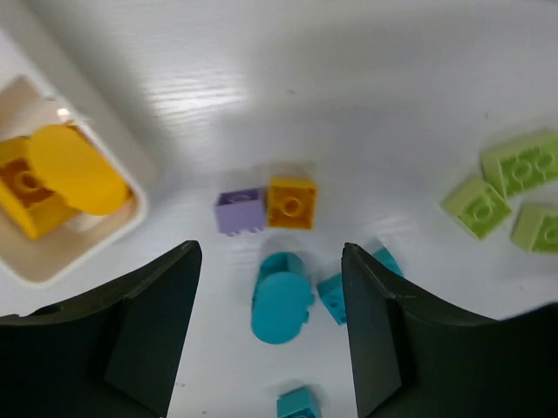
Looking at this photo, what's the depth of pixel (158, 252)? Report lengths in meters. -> About 0.263 meters
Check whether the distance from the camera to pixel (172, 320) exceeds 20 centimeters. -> No
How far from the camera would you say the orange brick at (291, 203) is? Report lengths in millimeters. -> About 233 millimeters
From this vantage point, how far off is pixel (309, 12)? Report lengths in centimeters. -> About 21.1 centimeters
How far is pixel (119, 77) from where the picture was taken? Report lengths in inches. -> About 8.6 inches
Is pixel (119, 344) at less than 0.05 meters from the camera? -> No
